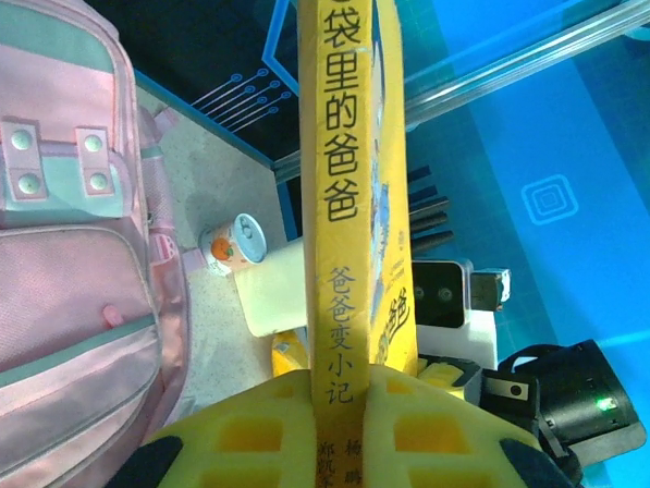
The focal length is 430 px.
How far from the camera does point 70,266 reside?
0.33m

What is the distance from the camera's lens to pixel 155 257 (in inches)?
17.51

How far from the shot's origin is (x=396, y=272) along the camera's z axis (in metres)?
0.18

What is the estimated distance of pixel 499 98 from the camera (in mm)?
787

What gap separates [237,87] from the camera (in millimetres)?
700

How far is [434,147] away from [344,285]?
0.81m

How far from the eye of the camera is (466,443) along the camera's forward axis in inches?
2.60

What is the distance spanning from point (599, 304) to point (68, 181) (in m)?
0.73

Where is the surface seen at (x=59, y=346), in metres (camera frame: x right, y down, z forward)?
(-0.191, 0.074, 0.306)

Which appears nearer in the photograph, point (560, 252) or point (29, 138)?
point (29, 138)

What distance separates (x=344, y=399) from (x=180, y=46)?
0.64 meters

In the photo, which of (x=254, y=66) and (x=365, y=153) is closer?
(x=365, y=153)

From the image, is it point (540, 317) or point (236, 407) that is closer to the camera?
point (236, 407)

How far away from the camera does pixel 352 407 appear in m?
0.08

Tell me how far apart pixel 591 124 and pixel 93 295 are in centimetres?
78.0

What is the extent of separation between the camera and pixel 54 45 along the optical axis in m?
0.36

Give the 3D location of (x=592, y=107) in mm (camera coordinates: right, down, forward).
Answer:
(462, -236, 712)

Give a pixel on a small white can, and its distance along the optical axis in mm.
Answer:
(241, 243), 580 mm
